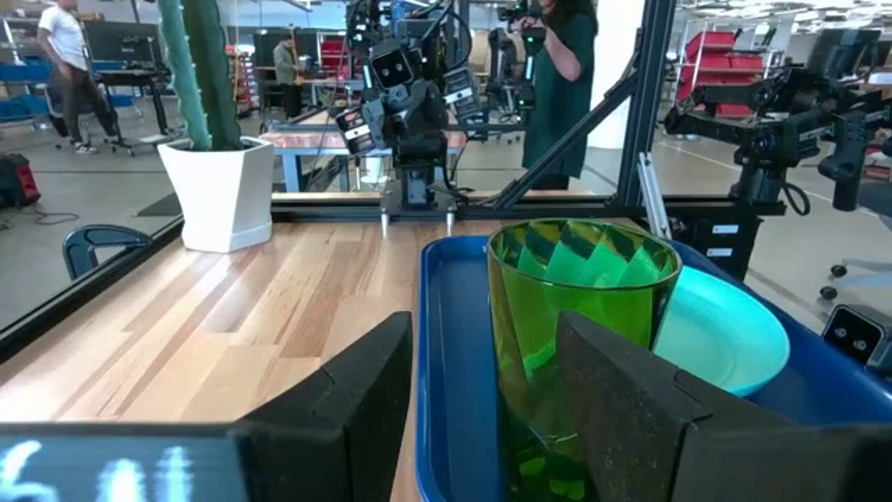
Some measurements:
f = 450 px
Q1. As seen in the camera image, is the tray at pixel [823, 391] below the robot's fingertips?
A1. yes

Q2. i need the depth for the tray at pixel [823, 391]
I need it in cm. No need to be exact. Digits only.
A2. 36

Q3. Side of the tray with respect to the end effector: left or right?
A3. right

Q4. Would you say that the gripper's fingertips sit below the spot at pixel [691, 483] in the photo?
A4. no

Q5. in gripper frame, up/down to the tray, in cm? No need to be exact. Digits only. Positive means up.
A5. -17

